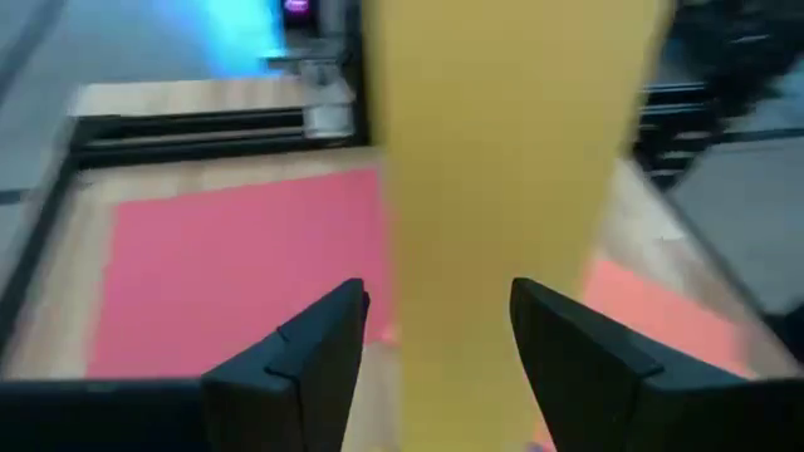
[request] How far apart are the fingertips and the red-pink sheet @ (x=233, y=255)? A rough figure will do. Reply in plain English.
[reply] Distance is 378 millimeters.
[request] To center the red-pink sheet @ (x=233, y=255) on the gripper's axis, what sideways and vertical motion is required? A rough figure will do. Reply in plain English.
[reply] It's 195 millimeters to the left and 118 millimeters down in the gripper's frame.
